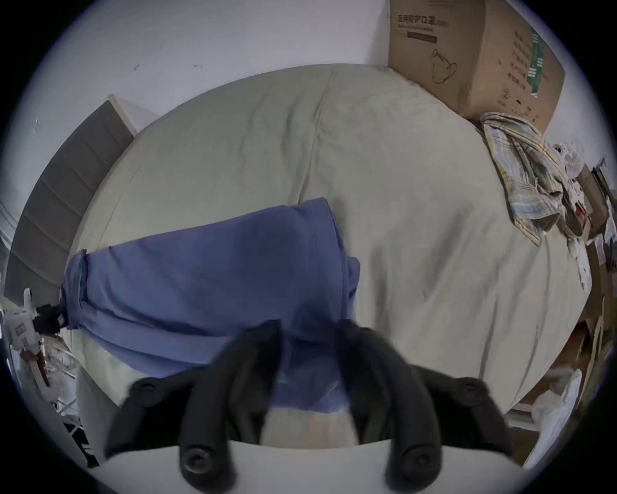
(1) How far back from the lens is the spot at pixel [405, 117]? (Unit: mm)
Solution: The camera is 269mm from the spot at pixel [405, 117].
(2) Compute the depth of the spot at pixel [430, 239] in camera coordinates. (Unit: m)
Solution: 0.162m.
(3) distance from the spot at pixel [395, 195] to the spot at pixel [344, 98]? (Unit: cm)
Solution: ~30.1cm
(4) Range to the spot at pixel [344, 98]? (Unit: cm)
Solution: I'd say 31.4cm.
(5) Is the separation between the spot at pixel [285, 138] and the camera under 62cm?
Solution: yes
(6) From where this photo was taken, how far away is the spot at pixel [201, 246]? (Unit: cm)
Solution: 22.0cm.
